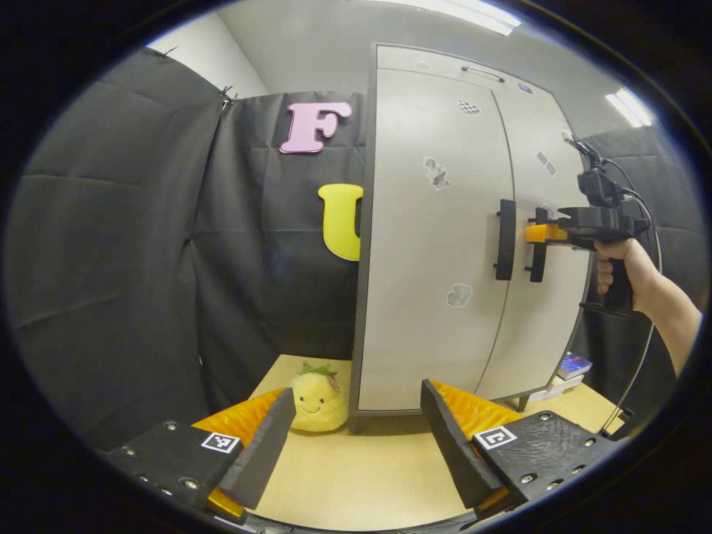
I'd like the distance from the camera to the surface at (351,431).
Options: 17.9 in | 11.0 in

17.9 in

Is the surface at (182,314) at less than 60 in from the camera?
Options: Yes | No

Yes

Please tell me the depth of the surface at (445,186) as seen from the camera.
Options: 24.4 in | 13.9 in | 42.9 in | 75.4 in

13.9 in

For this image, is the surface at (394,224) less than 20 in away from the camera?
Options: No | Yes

Yes

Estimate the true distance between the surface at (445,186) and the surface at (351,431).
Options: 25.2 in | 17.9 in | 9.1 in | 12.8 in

25.2 in

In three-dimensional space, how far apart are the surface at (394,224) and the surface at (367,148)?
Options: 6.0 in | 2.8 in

6.0 in

